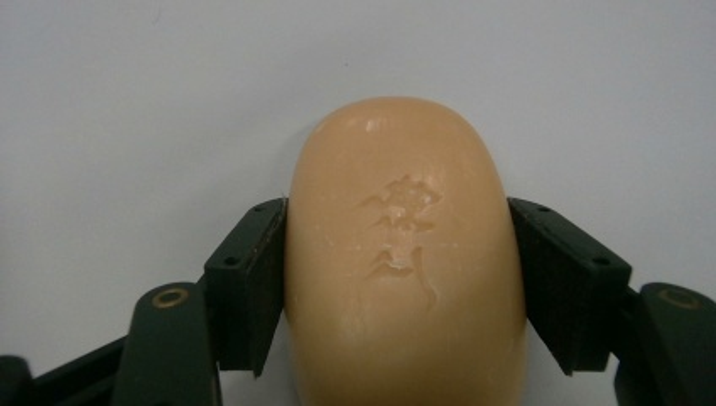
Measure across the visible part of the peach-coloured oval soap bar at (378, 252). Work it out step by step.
Physical size ≈ 5.1 cm
Edge pixels: (287, 252), (515, 252)
Apparent size = 515 − 287 = 228 px
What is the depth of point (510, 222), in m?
0.086
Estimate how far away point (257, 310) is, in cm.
7.1
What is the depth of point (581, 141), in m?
0.119
